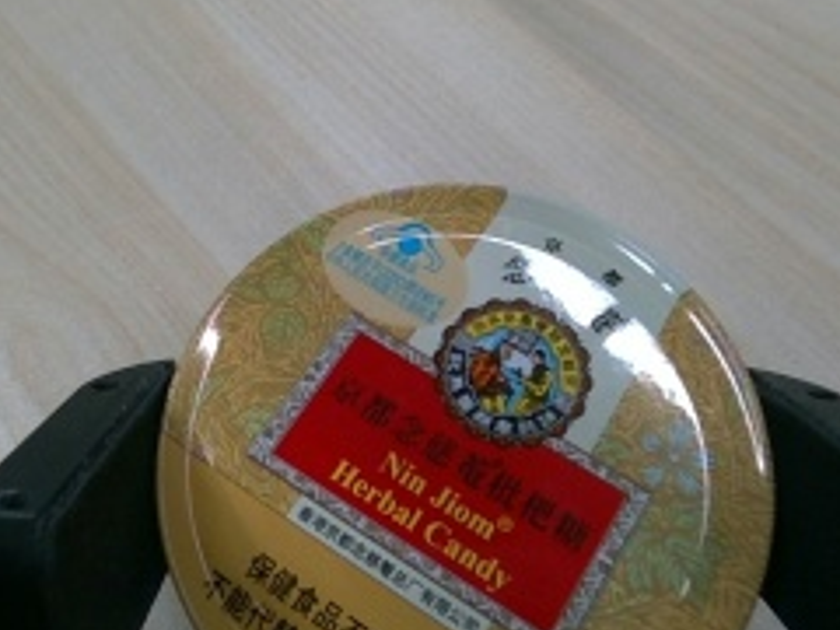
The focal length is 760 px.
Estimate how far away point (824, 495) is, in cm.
7.6
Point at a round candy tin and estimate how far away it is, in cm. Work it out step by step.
Position in the image: (463, 474)
Edge pixels: (162, 476), (768, 476)
Size in pixels = 768 - 162 = 606 px
Real size ≈ 6.2 cm
Depth = focal length × real size / size in pixels = 760 × 6.2 / 606 = 7.8 cm
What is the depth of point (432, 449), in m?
0.079
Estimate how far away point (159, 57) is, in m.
0.155
